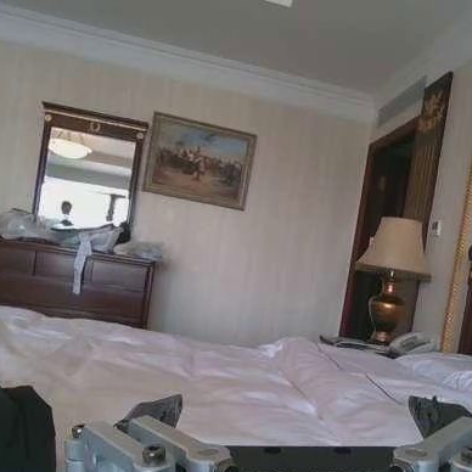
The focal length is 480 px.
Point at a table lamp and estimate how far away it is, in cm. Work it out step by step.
Location: (393, 254)
Opposite edges: (384, 218), (399, 321)
Apparent span = sqrt((399 - 384)^2 + (321 - 218)^2) = 104 px
True span: about 60.1 cm
Depth = focal length * true span / apparent span = 480 * 60.1 / 104 = 277.4 cm
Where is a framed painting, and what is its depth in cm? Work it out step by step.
Location: (201, 161)
Opposite edges: (149, 151), (249, 171)
Apparent span = sqrt((249 - 149)^2 + (171 - 151)^2) = 102 px
True span: about 79.5 cm
Depth = focal length * true span / apparent span = 480 * 79.5 / 102 = 374.1 cm
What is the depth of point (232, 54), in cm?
361.9
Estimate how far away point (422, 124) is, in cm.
309.1
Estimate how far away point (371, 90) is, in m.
3.907
